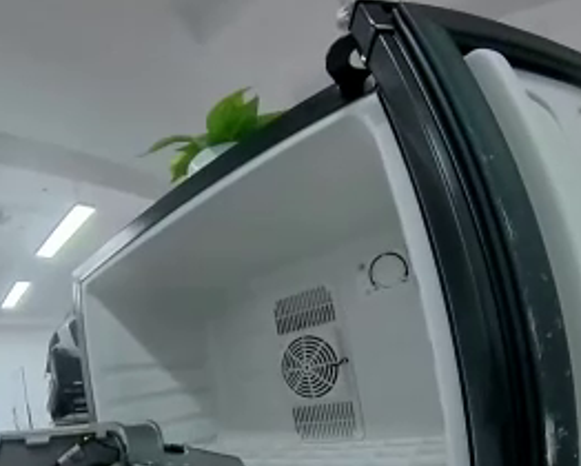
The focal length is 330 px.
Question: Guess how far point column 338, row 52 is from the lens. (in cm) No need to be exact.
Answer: It's roughly 20 cm from the lens.

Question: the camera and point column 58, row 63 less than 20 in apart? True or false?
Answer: false

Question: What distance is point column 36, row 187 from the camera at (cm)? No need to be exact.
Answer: Depth: 289 cm.

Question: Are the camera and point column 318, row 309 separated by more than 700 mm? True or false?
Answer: false

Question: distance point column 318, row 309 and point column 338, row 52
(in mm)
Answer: About 296 mm apart.

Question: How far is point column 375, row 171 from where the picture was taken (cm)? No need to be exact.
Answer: It's roughly 27 cm from the lens.

